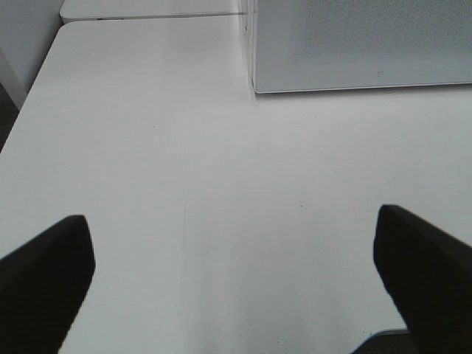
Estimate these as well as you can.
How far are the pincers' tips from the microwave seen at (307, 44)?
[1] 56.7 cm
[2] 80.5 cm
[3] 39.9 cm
3

